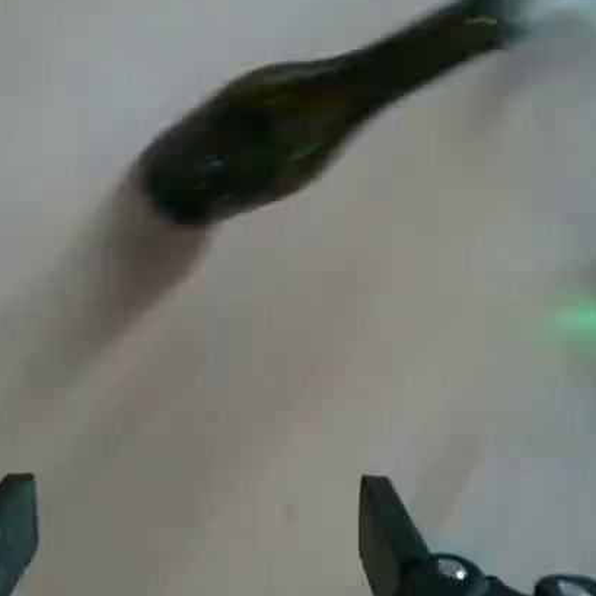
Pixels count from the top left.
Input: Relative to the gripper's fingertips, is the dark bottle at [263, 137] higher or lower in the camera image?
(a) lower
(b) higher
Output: (b) higher
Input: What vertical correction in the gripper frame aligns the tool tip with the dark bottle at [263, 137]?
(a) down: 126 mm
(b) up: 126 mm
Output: (b) up: 126 mm
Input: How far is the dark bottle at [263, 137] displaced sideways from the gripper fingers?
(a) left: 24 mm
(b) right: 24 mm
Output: (b) right: 24 mm
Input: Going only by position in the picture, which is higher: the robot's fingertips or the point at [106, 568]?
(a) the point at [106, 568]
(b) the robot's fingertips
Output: (b) the robot's fingertips
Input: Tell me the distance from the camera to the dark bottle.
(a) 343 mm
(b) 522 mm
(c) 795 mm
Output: (a) 343 mm
